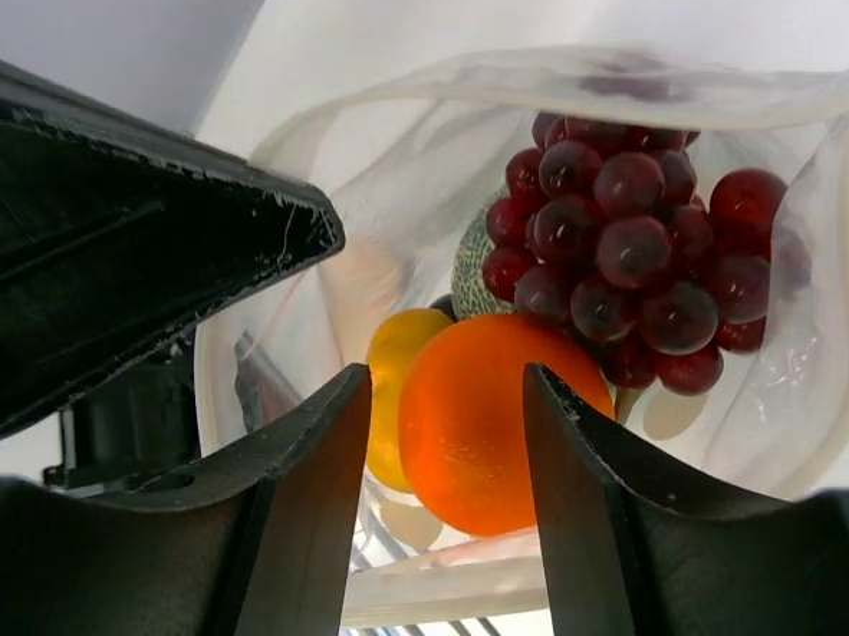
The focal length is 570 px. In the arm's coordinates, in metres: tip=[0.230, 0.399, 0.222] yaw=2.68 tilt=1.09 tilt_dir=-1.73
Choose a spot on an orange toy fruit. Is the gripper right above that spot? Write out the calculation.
Orange toy fruit: at (461, 405)
Where the gripper would land: (498, 373)
Offset right in the image ≈ -0.009 m
Offset up in the image ≈ -0.010 m
Image right, in the arm's axes = (cos(yaw), sin(yaw)) = (cos(2.68), sin(2.68)) = (-0.895, 0.445)
Image up, in the arm's axes = (-sin(yaw), cos(yaw)) = (-0.445, -0.895)
Move = offset right × image right + offset up × image up = -0.009 × (-0.895, 0.445) + (-0.010) × (-0.445, -0.895) = (0.013, 0.005) m
Goal = tip + move = (0.230, 0.399) + (0.013, 0.005) = (0.243, 0.404) m
Distance to move = √(0.013² + 0.005²) = 0.014 m
Lined up (within 0.02 m)? 0.014 < 0.02, so yes
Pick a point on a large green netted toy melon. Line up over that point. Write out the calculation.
Large green netted toy melon: at (474, 299)
Where the gripper would land: (498, 373)
Offset right in the image ≈ -0.035 m
Offset up in the image ≈ 0.032 m
Image right, in the arm's axes = (cos(yaw), sin(yaw)) = (cos(2.68), sin(2.68)) = (-0.895, 0.445)
Image up, in the arm's axes = (-sin(yaw), cos(yaw)) = (-0.445, -0.895)
Move = offset right × image right + offset up × image up = -0.035 × (-0.895, 0.445) + 0.032 × (-0.445, -0.895) = (0.017, -0.044) m
Goal = tip + move = (0.230, 0.399) + (0.017, -0.044) = (0.247, 0.355) m
Distance to move = √(0.017² + (-0.044)²) = 0.047 m
Lined up before moving (within 0.02 m)? 0.047 ≥ 0.02, so no
